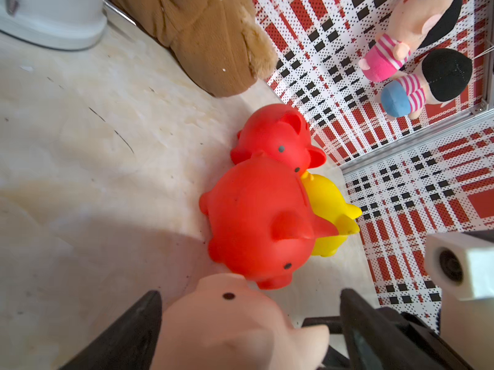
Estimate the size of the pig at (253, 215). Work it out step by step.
Actual span ~ 10.5 cm
Opposite edges: (218, 181), (303, 264)
Span in pixels = sqrt((303 - 218)**2 + (264 - 181)**2) = 119 px
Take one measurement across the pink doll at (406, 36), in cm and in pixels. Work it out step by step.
Actual span ~ 7.5 cm
Opposite edges: (389, 23), (419, 46)
Span in pixels = sqrt((419 - 389)**2 + (46 - 23)**2) = 38 px
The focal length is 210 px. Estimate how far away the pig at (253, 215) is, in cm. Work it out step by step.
Distance from the camera = focal length * actual span / span in pixels = 210 * 10.5 / 119 = 18.5 cm
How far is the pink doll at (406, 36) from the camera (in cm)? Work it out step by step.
Distance from the camera = focal length * actual span / span in pixels = 210 * 7.5 / 38 = 41.4 cm
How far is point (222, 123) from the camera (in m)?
0.32
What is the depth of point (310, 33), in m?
0.50
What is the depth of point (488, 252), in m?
0.11
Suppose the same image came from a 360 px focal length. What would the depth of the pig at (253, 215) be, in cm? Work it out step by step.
Distance from the camera = focal length * actual span / span in pixels = 360 * 10.5 / 119 = 31.8 cm
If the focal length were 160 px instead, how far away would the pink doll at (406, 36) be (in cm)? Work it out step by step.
Distance from the camera = focal length * actual span / span in pixels = 160 * 7.5 / 38 = 31.6 cm
